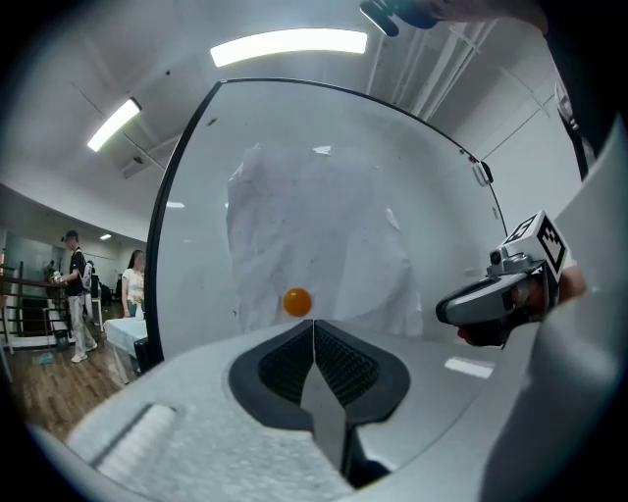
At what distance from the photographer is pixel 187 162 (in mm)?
171

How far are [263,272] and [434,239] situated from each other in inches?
11.56

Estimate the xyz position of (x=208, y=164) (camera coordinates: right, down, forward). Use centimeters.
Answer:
(-16.0, -12.9, 17.8)

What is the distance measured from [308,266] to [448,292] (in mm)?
270

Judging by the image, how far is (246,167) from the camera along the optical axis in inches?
7.45

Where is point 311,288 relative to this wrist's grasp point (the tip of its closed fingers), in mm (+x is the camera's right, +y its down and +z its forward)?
(-11, -7, 60)

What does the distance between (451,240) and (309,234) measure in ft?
0.995

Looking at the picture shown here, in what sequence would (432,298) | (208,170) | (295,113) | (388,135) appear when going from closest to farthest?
(208,170)
(432,298)
(295,113)
(388,135)

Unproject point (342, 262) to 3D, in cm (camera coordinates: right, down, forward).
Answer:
(3.6, 1.6, 18.4)

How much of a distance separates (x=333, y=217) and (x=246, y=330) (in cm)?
17.7

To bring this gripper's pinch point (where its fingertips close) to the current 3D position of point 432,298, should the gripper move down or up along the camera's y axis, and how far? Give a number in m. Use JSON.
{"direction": "down", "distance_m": 0.030}

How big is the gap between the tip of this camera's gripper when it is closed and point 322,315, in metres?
0.060

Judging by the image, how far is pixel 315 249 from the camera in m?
0.182

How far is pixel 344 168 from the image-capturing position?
0.730 feet

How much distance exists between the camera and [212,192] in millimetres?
171

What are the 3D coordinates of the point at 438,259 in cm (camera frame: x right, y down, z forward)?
(22.6, 1.8, 22.5)

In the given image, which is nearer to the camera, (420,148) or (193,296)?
(193,296)

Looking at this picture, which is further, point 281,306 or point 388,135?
point 388,135

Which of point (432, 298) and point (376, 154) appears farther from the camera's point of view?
point (376, 154)

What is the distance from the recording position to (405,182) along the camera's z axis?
0.249 meters

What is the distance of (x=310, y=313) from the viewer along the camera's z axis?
0.163 meters

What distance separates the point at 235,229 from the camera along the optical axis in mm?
168

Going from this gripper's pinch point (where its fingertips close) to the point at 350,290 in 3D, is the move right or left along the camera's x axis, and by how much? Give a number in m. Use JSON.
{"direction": "right", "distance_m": 0.037}

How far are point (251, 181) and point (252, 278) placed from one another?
0.428 feet

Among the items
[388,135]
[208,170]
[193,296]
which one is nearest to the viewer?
[193,296]

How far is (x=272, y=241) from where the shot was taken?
0.174 m

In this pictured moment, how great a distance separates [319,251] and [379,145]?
269mm
